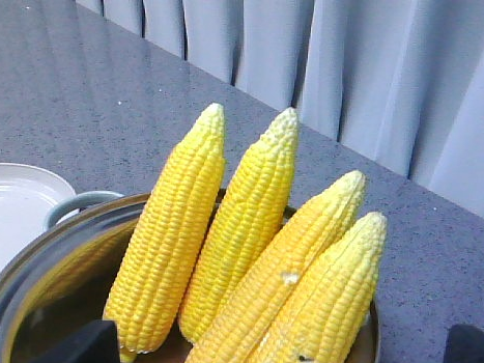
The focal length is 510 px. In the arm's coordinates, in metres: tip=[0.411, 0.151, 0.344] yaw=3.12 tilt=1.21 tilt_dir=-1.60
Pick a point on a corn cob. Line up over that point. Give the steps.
Corn cob: pixel (250, 213)
Spot straight below the gripper: below the picture
Gap right in the picture ≈ -0.020 m
Gap up in the picture ≈ 0.196 m
Picture right, in the arm's axes = (cos(yaw), sin(yaw)) = (cos(3.12), sin(3.12)) = (-1.000, 0.022)
Picture up, in the arm's axes = (-sin(yaw), cos(yaw)) = (-0.022, -1.000)
Move = gap right · picture right + gap up · picture up = -0.020 · (-1.000, 0.022) + 0.196 · (-0.022, -1.000) = (0.016, -0.196) m
New position = tip + move = (0.411, 0.151) + (0.016, -0.196) = (0.427, -0.045) m
Length of the move = √(0.016² + (-0.196)²) = 0.197 m
Lined up already (within 0.02 m)? 0.197 ≥ 0.02, so no
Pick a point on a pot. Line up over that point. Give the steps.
Pot: pixel (52, 289)
Spot straight below the gripper: below the picture
Gap right in the picture ≈ -0.153 m
Gap up in the picture ≈ 0.164 m
Picture right, in the arm's axes = (cos(yaw), sin(yaw)) = (cos(3.12), sin(3.12)) = (-1.000, 0.022)
Picture up, in the arm's axes = (-sin(yaw), cos(yaw)) = (-0.022, -1.000)
Move = gap right · picture right + gap up · picture up = -0.153 · (-1.000, 0.022) + 0.164 · (-0.022, -1.000) = (0.149, -0.167) m
New position = tip + move = (0.411, 0.151) + (0.149, -0.167) = (0.560, -0.016) m
Length of the move = √(0.149² + (-0.167)²) = 0.224 m
Lined up already (within 0.02 m)? 0.224 ≥ 0.02, so no
